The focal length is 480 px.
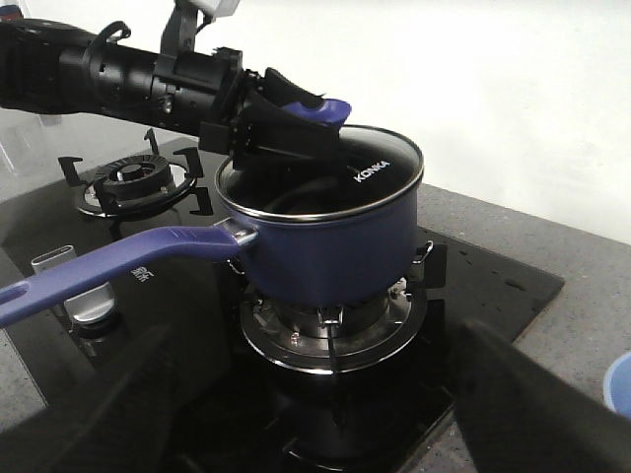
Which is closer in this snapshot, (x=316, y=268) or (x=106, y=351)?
(x=316, y=268)

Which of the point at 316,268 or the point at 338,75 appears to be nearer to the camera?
the point at 316,268

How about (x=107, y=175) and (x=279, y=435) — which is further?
(x=107, y=175)

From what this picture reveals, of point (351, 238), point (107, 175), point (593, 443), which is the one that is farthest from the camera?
point (107, 175)

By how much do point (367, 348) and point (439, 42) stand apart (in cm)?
36.8

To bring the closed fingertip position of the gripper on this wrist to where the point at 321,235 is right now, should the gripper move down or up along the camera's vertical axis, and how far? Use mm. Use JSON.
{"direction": "up", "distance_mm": 26}

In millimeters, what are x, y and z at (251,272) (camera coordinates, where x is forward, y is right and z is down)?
(393, -55, 38)

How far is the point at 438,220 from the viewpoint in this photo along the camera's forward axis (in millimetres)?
583

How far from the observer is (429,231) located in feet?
1.835

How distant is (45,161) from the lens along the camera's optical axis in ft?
2.980

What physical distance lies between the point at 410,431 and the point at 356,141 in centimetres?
23.0

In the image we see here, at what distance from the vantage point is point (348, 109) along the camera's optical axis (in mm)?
376

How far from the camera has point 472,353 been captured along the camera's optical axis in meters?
0.101

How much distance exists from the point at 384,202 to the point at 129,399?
0.269 m

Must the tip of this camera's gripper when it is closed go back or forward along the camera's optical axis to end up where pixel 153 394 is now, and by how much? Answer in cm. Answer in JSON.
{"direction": "back", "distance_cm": 2.2}

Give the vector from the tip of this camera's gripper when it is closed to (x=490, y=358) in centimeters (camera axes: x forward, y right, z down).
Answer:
(-2.4, 3.2, -0.6)

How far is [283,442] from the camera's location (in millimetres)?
349

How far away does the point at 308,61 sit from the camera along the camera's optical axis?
2.436ft

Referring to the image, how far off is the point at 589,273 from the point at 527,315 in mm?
95

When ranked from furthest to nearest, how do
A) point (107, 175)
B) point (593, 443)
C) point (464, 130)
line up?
1. point (107, 175)
2. point (464, 130)
3. point (593, 443)

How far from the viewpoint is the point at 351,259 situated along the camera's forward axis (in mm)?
356

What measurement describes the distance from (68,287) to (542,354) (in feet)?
1.160

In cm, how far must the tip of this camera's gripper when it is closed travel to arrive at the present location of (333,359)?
28.9

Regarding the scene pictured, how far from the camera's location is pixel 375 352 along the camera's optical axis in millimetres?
406

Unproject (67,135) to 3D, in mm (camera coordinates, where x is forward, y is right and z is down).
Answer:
(1024, -530, -191)

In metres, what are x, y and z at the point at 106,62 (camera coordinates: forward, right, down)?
(0.337, -0.147, -0.113)

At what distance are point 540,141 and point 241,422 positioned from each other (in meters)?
0.421
